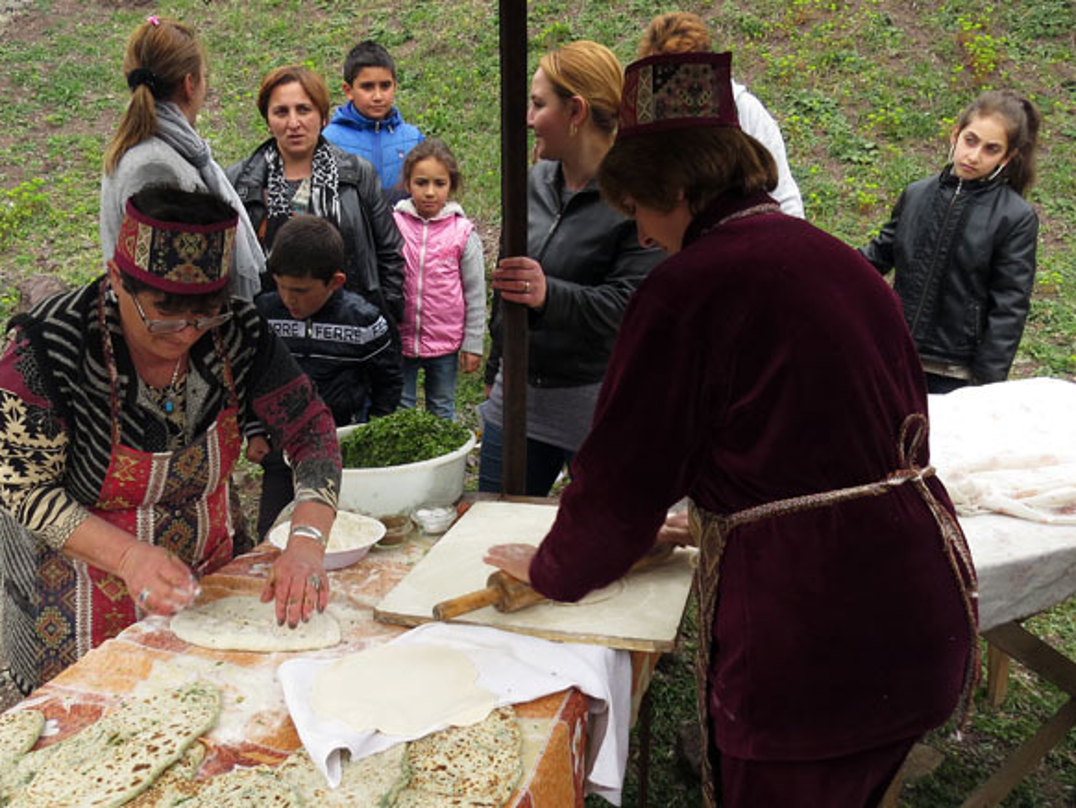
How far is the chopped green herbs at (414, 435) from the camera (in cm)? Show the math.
Opposite edges: (341, 449), (468, 426)
Physical size ≈ 38.0 cm
Apparent size = sqrt((468 - 341)^2 + (449 - 426)^2) = 129 px
Focal length ≈ 990 px
Depth = focal length * physical size / apparent size = 990 * 38.0 / 129 = 291.6 cm
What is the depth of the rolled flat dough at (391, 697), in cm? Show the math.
Opposite edges: (309, 697), (495, 697)
Physical size ≈ 36.1 cm
Apparent size = 495 - 309 = 186 px
Depth = focal length * physical size / apparent size = 990 * 36.1 / 186 = 192.1 cm
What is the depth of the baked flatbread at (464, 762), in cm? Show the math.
Opposite edges: (404, 759), (522, 759)
Physical size ≈ 20.4 cm
Apparent size = 522 - 404 = 118 px
Depth = focal length * physical size / apparent size = 990 * 20.4 / 118 = 171.2 cm
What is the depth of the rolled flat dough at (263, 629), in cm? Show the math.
Opposite edges: (168, 621), (341, 630)
Physical size ≈ 38.4 cm
Apparent size = sqrt((341 - 168)^2 + (630 - 621)^2) = 173 px
Depth = focal length * physical size / apparent size = 990 * 38.4 / 173 = 219.7 cm
